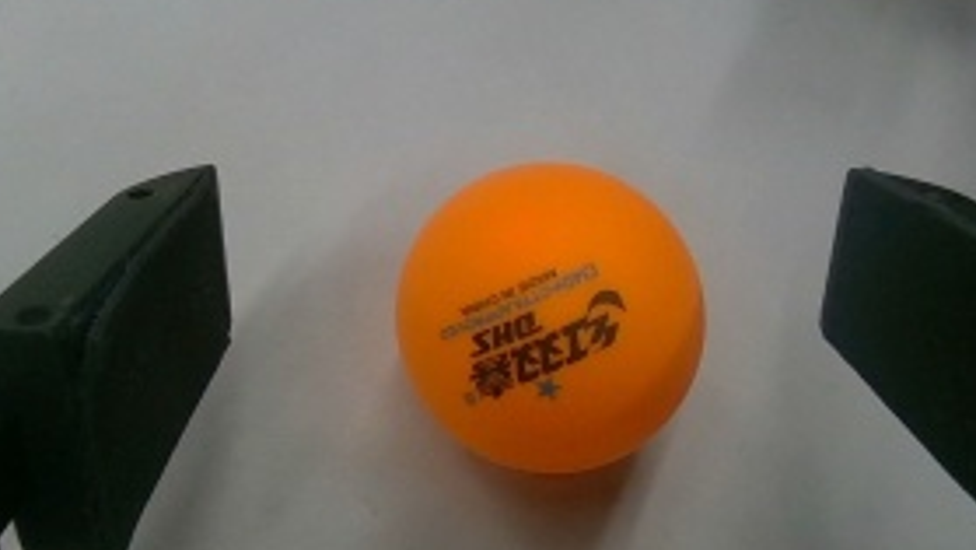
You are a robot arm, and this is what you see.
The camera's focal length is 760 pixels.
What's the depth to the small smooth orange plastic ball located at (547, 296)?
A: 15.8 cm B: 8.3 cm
B
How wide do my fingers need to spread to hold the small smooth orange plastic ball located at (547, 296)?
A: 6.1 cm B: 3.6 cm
B
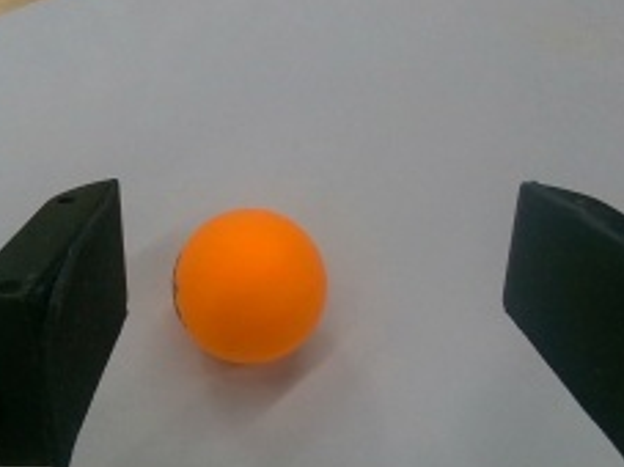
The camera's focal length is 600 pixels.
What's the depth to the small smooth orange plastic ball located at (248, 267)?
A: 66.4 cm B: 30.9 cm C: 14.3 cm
C
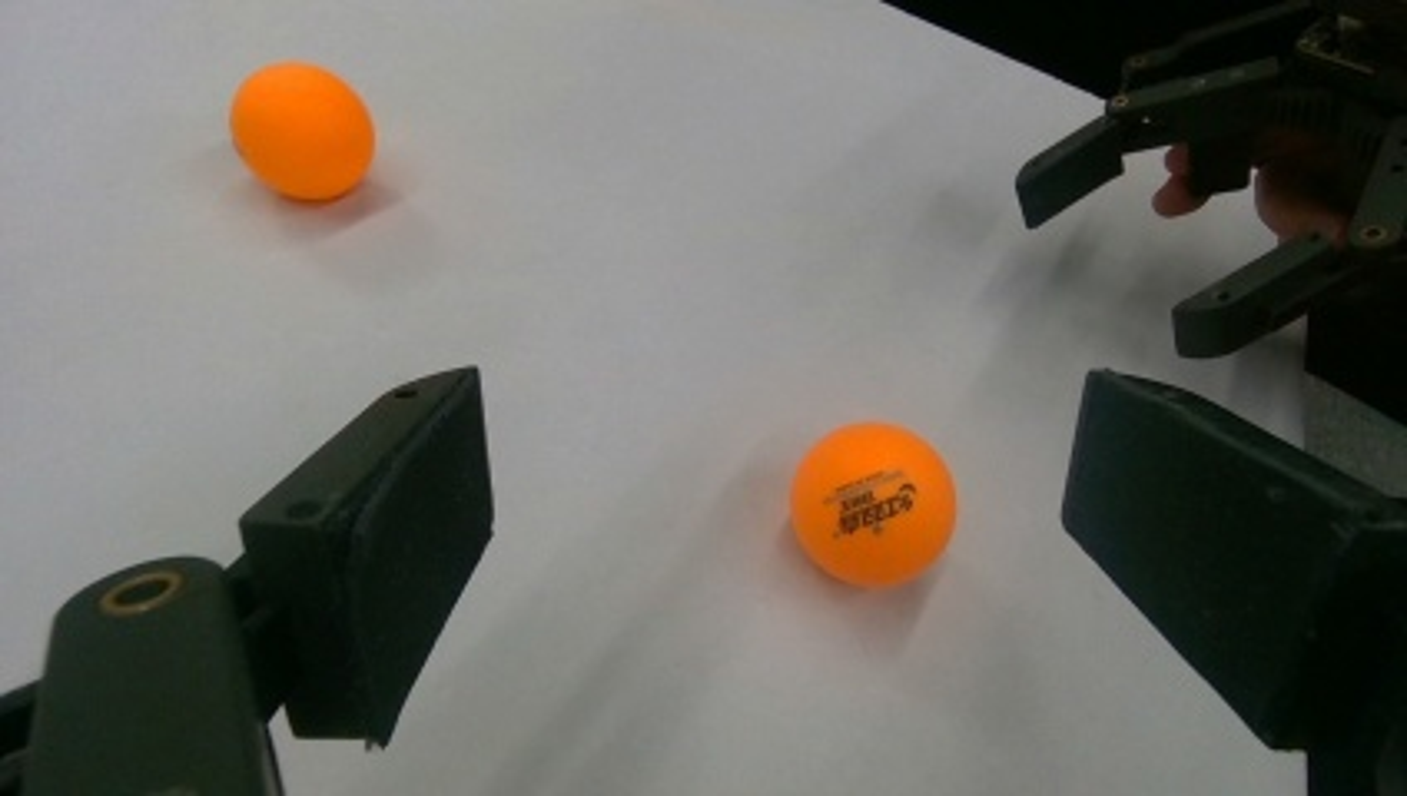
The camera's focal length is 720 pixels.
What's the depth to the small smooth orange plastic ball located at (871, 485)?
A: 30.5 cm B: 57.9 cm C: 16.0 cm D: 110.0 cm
C
